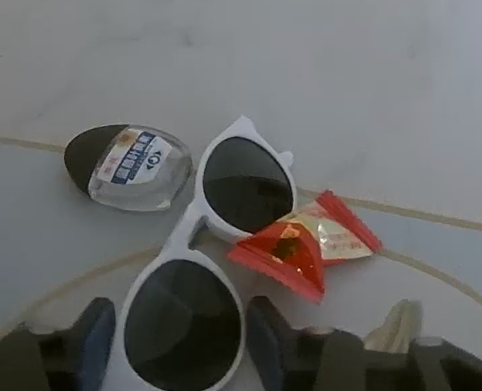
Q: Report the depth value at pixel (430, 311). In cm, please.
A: 17.2 cm
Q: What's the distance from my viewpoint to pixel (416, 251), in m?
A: 0.188 m
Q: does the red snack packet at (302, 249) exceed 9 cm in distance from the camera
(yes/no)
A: Yes
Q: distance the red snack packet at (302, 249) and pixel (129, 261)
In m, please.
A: 0.066 m
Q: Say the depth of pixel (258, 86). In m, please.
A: 0.245 m
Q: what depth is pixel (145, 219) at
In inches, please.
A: 7.8 in
